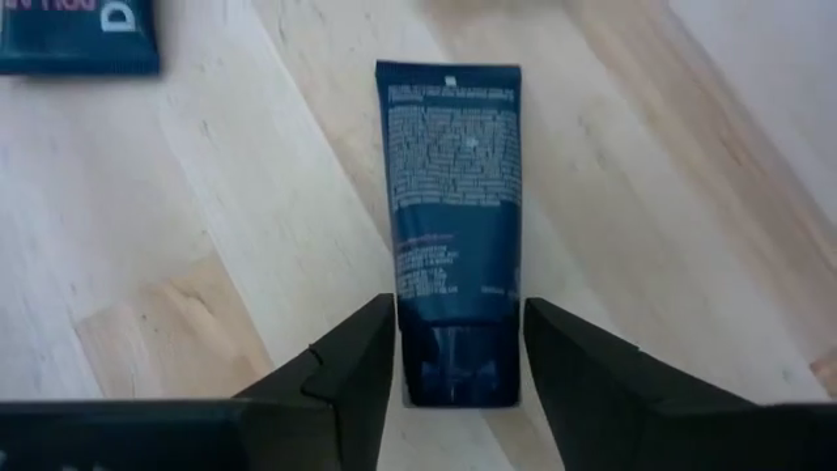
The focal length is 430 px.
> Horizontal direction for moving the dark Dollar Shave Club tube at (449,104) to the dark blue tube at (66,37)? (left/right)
left
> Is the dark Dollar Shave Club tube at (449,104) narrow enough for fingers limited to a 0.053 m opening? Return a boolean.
true
